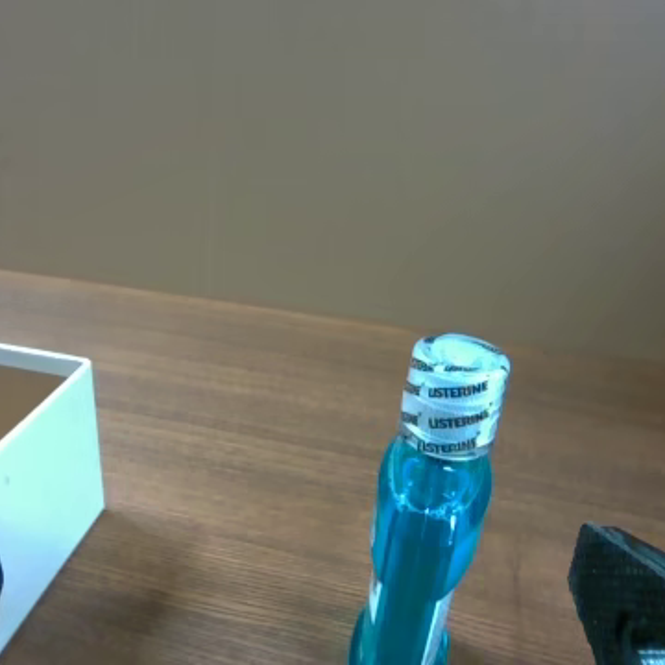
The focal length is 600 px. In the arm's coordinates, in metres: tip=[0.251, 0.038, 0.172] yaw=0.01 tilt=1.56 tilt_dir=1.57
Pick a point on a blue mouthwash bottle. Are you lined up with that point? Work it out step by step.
Blue mouthwash bottle: pixel (435, 508)
Where the gripper would land, going straight down: below the image
Offset right in the image ≈ 0.047 m
Offset up in the image ≈ 0.075 m
Image right, in the arm's axes = (cos(yaw), sin(yaw)) = (cos(0.01), sin(0.01)) = (1.000, 0.010)
Image up, in the arm's axes = (-sin(yaw), cos(yaw)) = (-0.010, 1.000)
Move = offset right × image right + offset up × image up = 0.047 × (1.000, 0.010) + 0.075 × (-0.010, 1.000) = (0.046, 0.075) m
New position = tip + move = (0.251, 0.038) + (0.046, 0.075) = (0.297, 0.113) m
Length of the move = √(0.046² + 0.075²) = 0.088 m
Lined up (within 0.02 m)? 0.088 ≥ 0.02, so no
